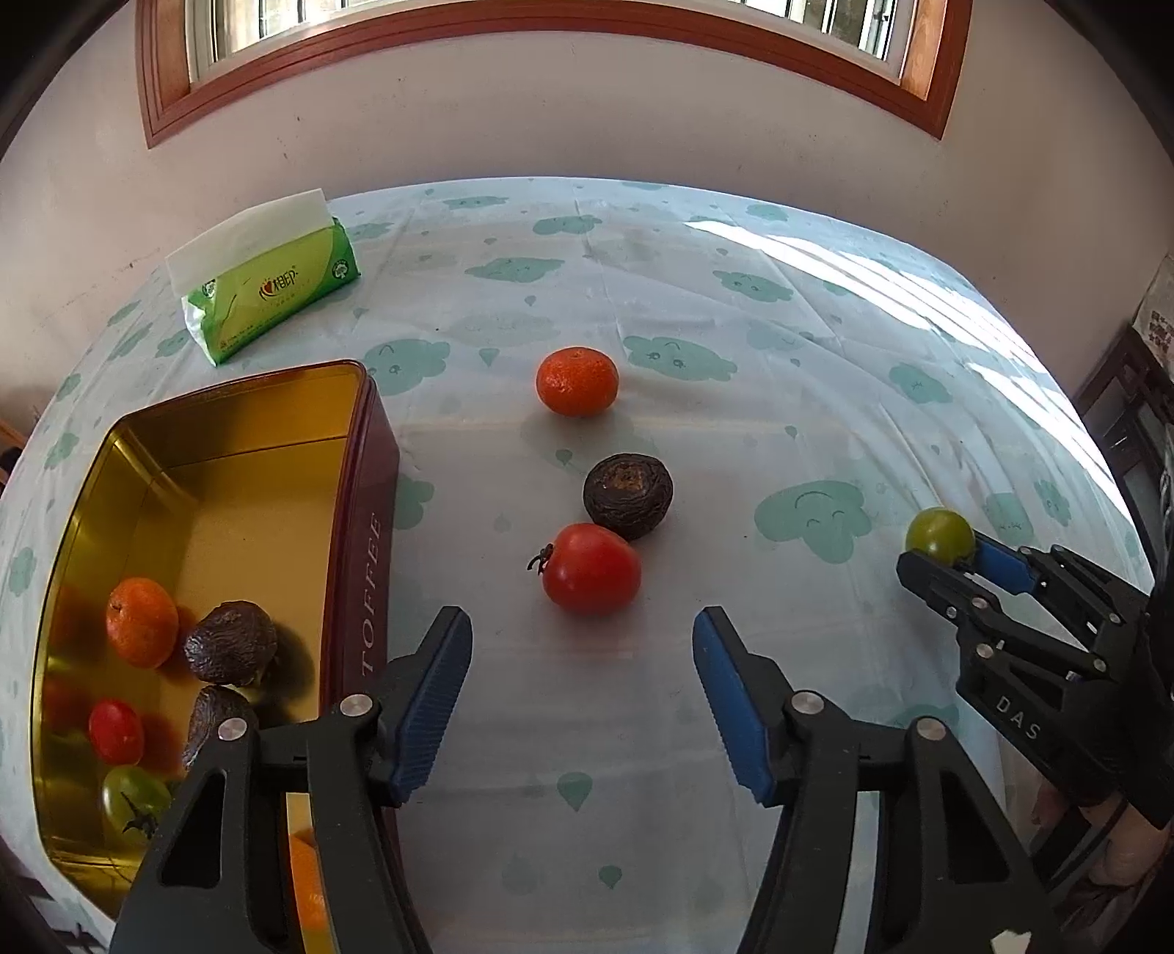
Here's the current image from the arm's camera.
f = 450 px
Pick the farther one: the round red tomato or the wrinkled dark fruit. Answer in a sentence. -> Between the round red tomato and the wrinkled dark fruit, the object deeper in the scene is the wrinkled dark fruit.
Which has the larger depth value, the cloud-print tablecloth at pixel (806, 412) or the gold-lined red toffee tin? Answer in a sentence. -> Between the cloud-print tablecloth and the gold-lined red toffee tin, the one lying at greater depth is the cloud-print tablecloth.
Quick check: the orange mandarin wider than 5 centimeters? -> No
Need depth of the orange mandarin from the camera. Answer in a sentence. -> Relative to the camera, the orange mandarin sits at a depth of 19.8 centimeters.
